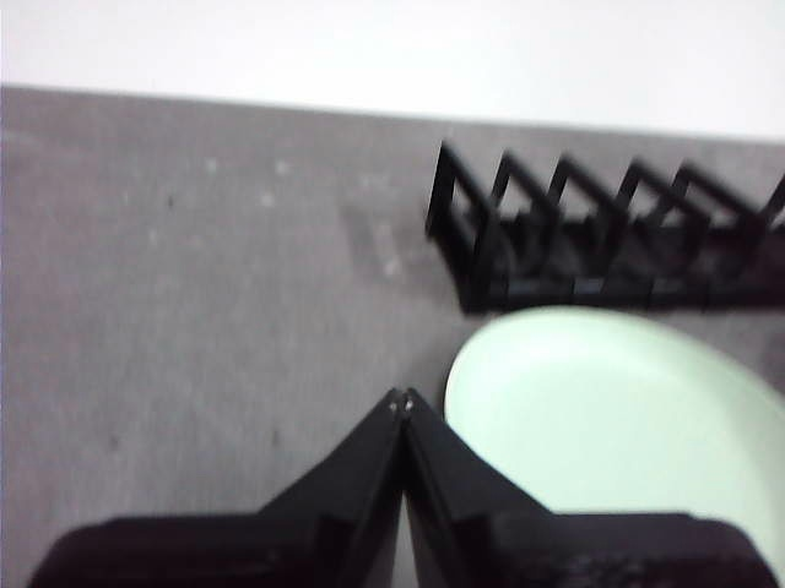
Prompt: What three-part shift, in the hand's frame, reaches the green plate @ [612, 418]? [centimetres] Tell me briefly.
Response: Approximately 11.7 cm to the right, 10.1 cm down and 15.2 cm forward.

